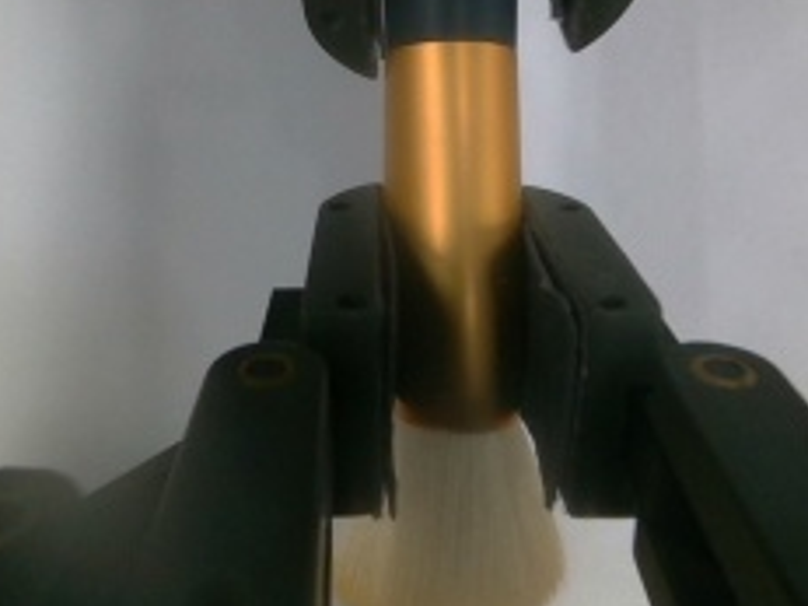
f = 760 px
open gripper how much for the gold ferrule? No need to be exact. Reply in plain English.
In reality, the gold ferrule is 14 mm wide.

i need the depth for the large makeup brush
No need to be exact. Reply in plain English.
The estimated depth of the large makeup brush from the camera is 76 mm.

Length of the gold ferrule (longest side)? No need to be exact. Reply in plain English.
Lengthwise, the gold ferrule comes in at around 41 mm.

